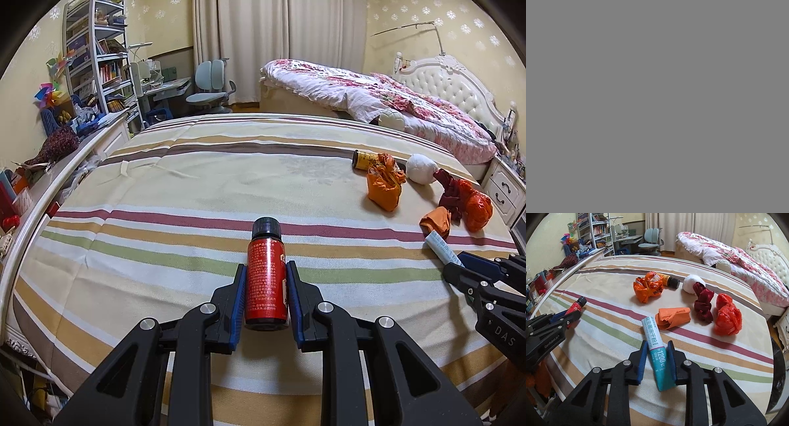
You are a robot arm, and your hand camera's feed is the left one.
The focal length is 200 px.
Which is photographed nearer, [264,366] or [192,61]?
[264,366]

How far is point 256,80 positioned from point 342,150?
265.0 cm

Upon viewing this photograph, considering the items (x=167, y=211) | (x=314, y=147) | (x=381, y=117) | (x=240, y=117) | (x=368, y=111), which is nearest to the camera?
(x=167, y=211)

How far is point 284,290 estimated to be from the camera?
9.9 cm

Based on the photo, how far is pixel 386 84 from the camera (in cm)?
158.5

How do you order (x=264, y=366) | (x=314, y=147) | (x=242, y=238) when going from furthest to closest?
(x=314, y=147), (x=242, y=238), (x=264, y=366)

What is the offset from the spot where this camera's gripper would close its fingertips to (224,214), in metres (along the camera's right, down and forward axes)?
(-0.036, -0.040, 0.043)

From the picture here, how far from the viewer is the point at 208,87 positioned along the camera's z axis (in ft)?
6.244

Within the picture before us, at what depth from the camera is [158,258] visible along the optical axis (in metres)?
0.141

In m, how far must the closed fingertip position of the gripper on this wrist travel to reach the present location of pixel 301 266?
0.026

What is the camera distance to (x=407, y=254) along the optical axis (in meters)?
0.137

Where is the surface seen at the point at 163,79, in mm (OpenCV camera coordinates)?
(-1311, -1808, 1854)

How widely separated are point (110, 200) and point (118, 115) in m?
0.997

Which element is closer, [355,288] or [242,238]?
[355,288]

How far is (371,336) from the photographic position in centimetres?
6.0

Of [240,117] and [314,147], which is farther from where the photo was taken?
[240,117]

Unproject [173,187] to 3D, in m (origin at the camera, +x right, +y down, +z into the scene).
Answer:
(-0.102, -0.037, 0.205)

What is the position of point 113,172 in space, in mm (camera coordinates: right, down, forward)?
(-236, -75, 241)

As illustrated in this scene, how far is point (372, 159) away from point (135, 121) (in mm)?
1900

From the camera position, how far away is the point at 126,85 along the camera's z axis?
3.616ft

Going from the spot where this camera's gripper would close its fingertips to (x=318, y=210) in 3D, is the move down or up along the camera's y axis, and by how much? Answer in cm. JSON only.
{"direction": "up", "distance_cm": 4.3}

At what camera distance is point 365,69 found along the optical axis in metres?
2.237

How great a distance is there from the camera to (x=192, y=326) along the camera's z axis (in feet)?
0.207

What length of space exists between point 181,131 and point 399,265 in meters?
0.387

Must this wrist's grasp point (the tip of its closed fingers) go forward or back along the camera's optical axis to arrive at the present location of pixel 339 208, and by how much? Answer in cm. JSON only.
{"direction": "forward", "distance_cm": 4.7}

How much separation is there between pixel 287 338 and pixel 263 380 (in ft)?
0.099

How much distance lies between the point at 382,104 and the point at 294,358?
76.6 centimetres
